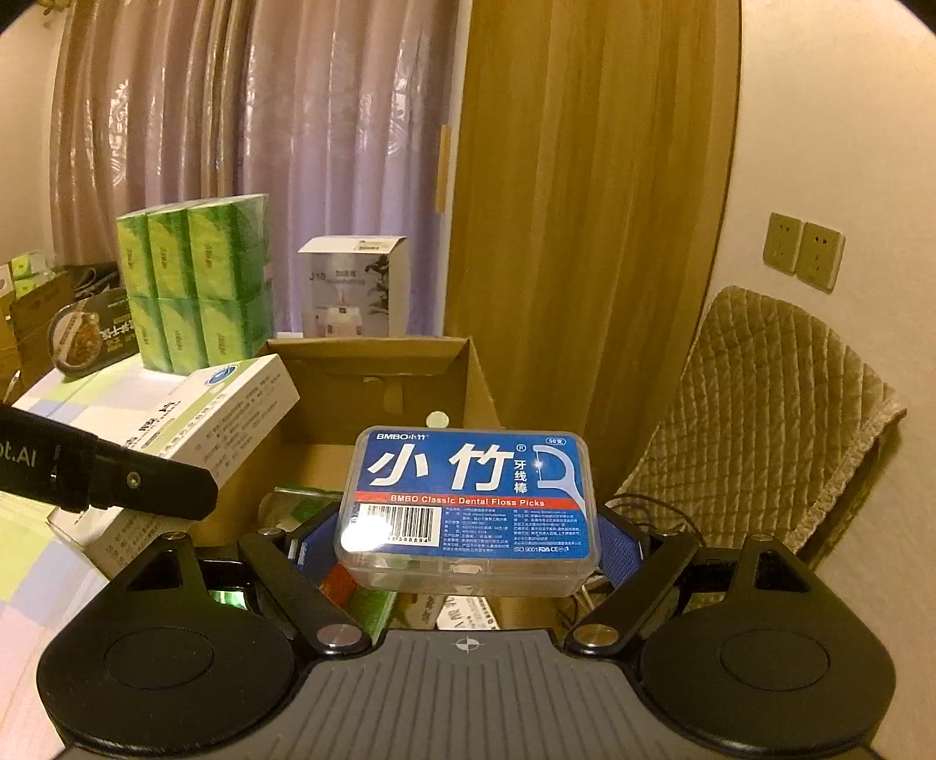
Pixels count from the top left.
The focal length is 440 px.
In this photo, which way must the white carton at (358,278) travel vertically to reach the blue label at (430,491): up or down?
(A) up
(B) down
B
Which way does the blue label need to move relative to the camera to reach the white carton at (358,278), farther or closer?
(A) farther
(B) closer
A
